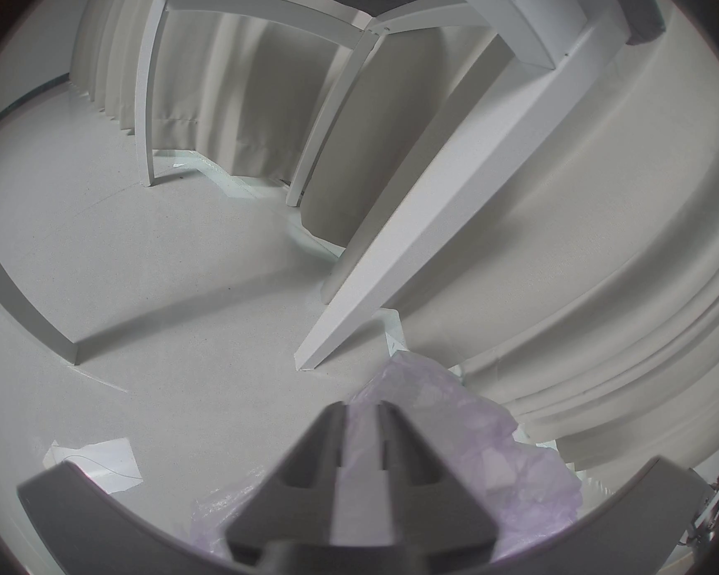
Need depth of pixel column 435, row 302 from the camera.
Pixel column 435, row 302 sits about 33.8 cm away.
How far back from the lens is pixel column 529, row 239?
Looks like 22.1 cm.
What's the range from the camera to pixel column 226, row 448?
Estimated at 18.7 cm.
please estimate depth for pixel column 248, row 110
31.0 cm, roughly.
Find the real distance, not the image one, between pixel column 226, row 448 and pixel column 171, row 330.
Just about 16.7 cm.
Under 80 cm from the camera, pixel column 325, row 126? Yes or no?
Yes
